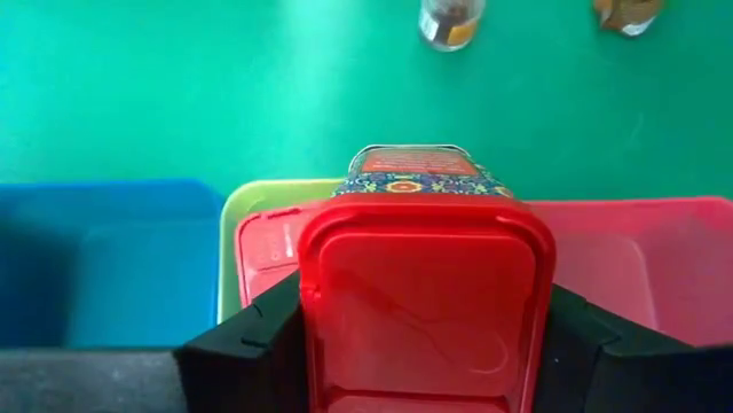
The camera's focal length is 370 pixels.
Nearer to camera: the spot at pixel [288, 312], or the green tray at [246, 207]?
The spot at pixel [288, 312]
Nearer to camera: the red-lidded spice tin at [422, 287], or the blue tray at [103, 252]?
The red-lidded spice tin
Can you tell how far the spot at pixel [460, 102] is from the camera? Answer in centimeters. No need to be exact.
Around 26 centimeters
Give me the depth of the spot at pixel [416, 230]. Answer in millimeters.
Around 65 millimeters
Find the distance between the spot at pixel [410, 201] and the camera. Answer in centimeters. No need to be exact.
Around 7 centimeters
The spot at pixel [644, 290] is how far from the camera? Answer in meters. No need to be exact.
Around 0.23 meters
